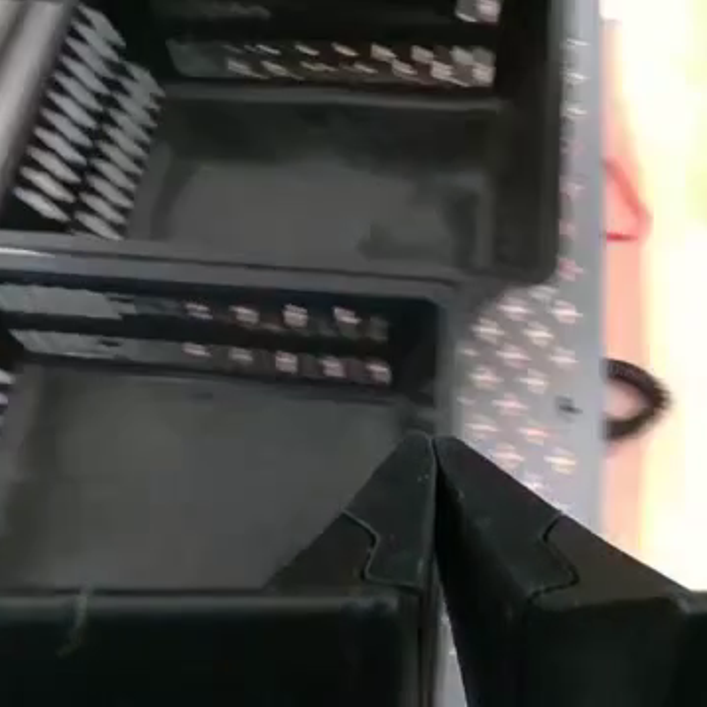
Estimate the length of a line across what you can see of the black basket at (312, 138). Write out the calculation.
Physical size ≈ 15.1 cm
Edges: (23, 126), (559, 140)
Size in the image = √((559 − 23)² + (140 − 126)²) = 536 px
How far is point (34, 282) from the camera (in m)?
0.166
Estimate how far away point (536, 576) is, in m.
0.061
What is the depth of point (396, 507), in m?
0.077
